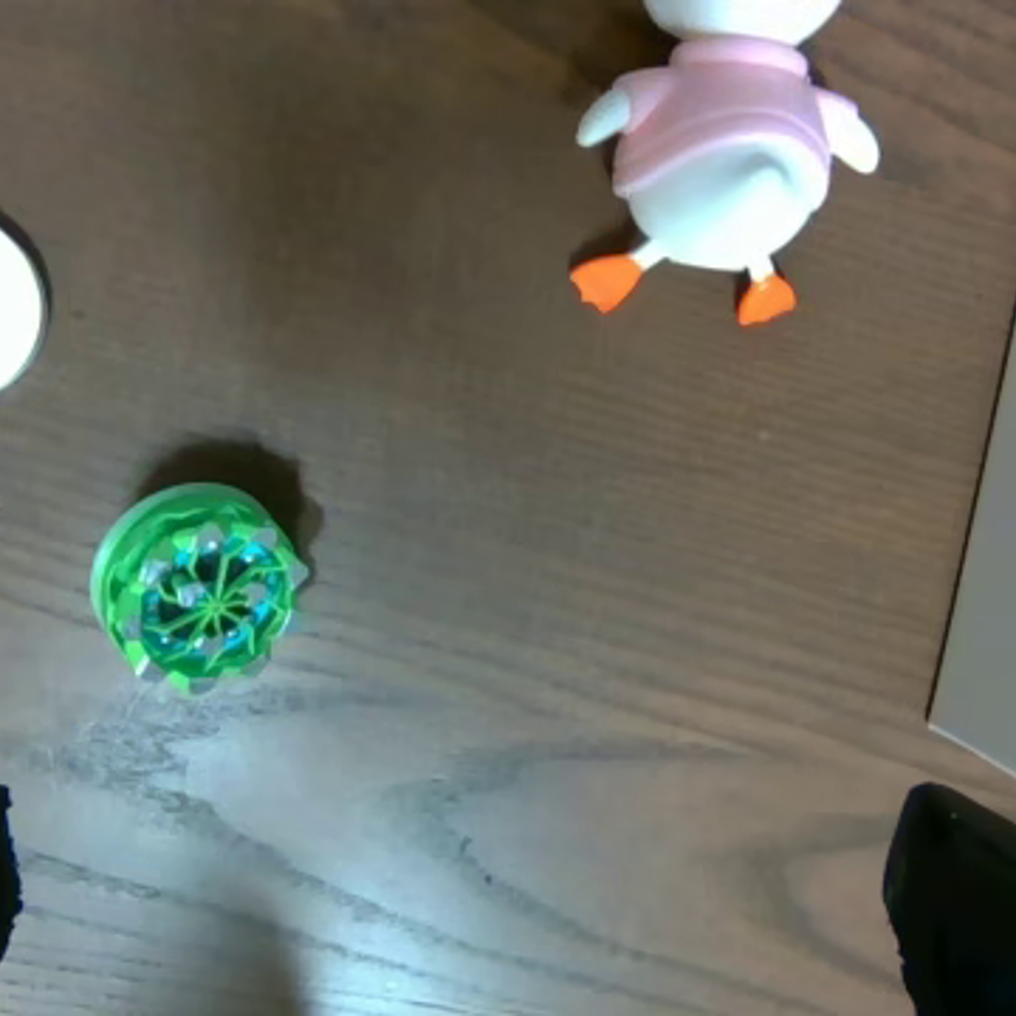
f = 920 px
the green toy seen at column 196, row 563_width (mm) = 48
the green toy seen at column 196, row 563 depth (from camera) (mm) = 228
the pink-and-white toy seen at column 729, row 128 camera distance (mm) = 218
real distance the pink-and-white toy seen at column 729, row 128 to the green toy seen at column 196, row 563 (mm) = 167
